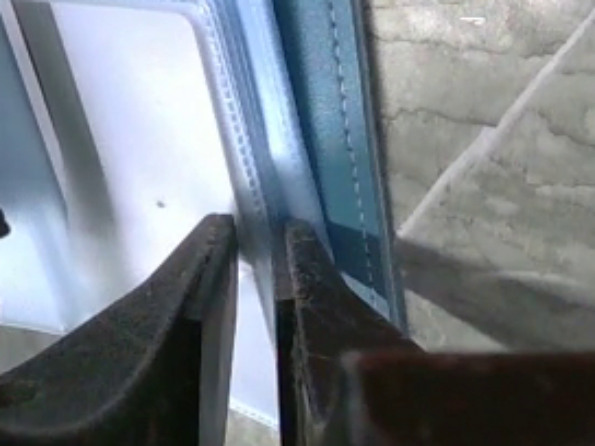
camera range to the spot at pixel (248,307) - 6.4 inches
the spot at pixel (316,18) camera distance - 4.9 inches
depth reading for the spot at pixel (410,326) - 6.0 inches
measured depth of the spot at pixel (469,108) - 4.8 inches
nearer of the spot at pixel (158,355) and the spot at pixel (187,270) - the spot at pixel (158,355)
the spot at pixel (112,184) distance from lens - 6.7 inches
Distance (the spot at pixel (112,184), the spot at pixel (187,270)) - 2.4 inches
